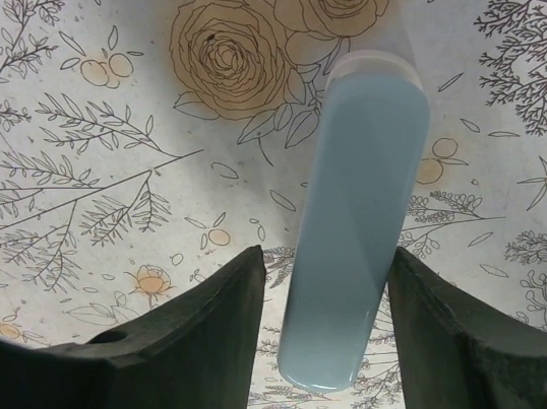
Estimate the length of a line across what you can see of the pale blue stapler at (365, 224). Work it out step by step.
Actual span ≈ 2.8 cm
Endpoints: (303, 213), (401, 231)
Span in the image = √((401 - 303)² + (231 - 213)²) = 100 px
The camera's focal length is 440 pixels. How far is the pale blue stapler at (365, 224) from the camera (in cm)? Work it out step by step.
Depth = focal length · actual span / span in the image = 440 · 2.8 / 100 = 12.3 cm
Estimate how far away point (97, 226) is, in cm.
18.9
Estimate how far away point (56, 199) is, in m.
0.182
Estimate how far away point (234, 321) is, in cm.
10.3
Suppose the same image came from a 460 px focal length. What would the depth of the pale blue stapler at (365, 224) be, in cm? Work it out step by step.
Depth = focal length · actual span / span in the image = 460 · 2.8 / 100 = 12.9 cm
